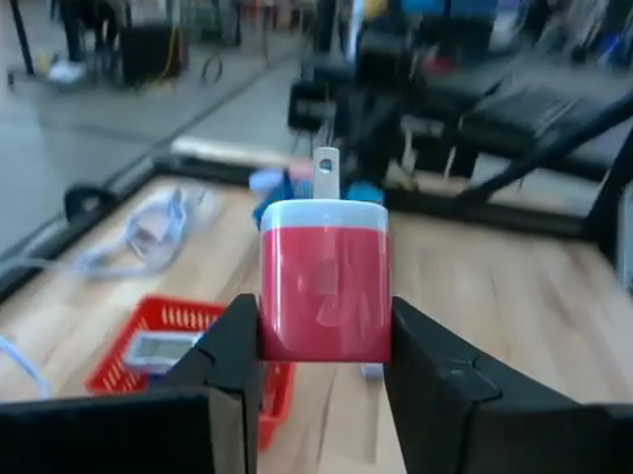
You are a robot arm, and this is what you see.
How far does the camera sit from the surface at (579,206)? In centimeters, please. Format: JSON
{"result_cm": 76.1}
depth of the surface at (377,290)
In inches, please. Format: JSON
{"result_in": 3.5}
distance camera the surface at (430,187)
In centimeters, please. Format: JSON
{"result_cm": 77.1}
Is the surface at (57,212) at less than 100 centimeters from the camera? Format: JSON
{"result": false}
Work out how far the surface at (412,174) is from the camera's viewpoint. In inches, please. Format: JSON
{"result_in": 31.8}
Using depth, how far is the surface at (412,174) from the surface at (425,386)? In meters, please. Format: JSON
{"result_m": 0.762}
